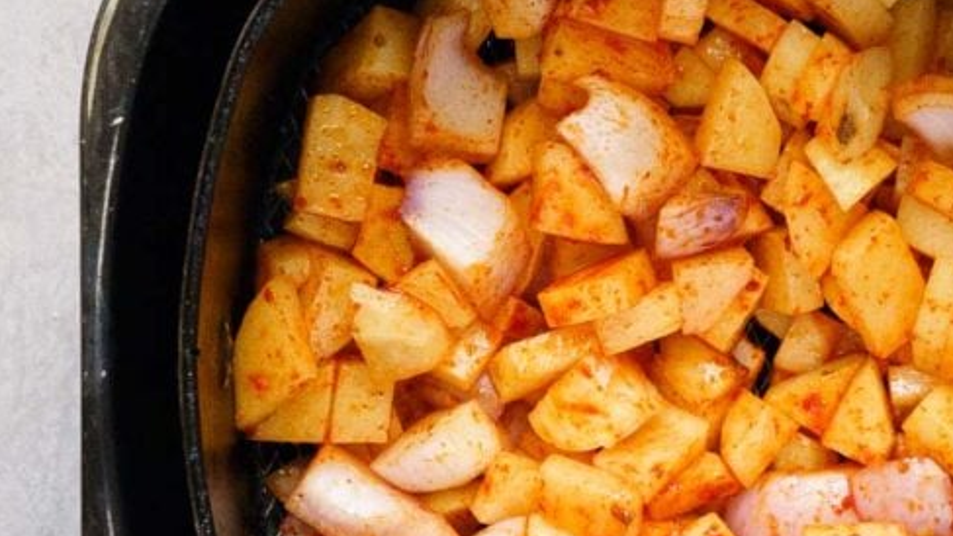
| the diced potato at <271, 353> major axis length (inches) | 1.3 |
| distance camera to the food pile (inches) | 25.3 |
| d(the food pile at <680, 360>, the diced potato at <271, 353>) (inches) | 3.5 |
